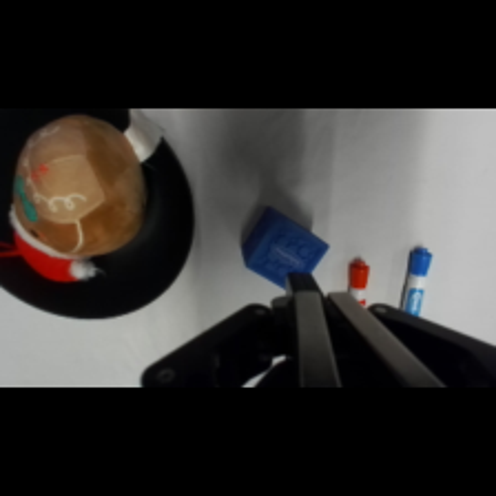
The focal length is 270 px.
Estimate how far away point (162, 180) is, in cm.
24.5
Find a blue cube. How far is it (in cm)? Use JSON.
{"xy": [277, 246], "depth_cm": 23.7}
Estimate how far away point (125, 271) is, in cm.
26.6
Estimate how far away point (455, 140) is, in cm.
27.6
